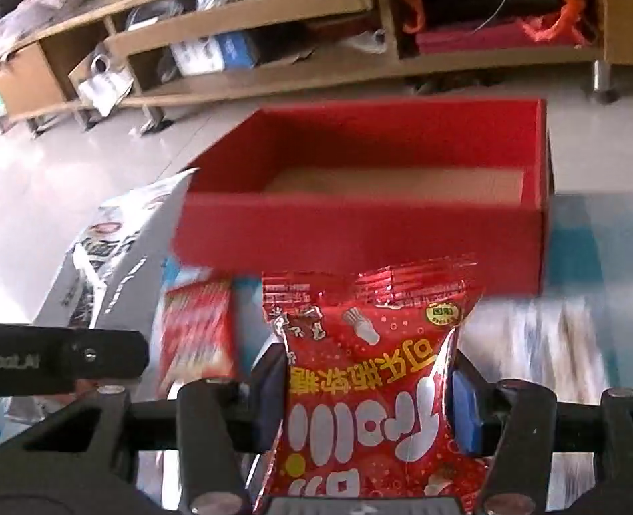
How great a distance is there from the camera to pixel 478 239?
27.4 centimetres

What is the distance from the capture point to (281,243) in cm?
33.9

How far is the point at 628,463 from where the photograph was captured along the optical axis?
0.058m

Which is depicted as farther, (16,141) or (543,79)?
(16,141)

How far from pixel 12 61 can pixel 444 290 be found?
1.734 meters

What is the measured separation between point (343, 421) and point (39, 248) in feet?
3.838

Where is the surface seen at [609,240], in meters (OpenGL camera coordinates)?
(0.206, 0.011, -0.307)

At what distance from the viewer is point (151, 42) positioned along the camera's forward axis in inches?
40.79

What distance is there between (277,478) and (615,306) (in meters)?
0.248

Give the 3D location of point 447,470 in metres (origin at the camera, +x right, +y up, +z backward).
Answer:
(0.032, -0.054, -0.113)

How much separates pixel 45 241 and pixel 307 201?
1026 mm

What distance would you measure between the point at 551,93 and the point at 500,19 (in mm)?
212

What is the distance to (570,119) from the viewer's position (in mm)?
832

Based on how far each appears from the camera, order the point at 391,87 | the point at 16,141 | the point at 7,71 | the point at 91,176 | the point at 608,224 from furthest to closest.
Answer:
1. the point at 16,141
2. the point at 7,71
3. the point at 91,176
4. the point at 391,87
5. the point at 608,224

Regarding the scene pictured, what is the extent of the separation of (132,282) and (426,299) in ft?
0.386

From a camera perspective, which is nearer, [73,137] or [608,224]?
[608,224]

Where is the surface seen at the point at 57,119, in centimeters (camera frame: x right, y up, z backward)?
(-102.2, 52.2, -170.4)

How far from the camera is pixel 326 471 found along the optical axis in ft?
0.388

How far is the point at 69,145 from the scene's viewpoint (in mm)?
1476

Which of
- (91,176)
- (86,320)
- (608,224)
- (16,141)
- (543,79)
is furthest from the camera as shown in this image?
(16,141)

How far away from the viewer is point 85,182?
48.47 inches

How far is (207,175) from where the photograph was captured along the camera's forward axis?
0.430 meters

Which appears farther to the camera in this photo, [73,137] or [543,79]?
[73,137]
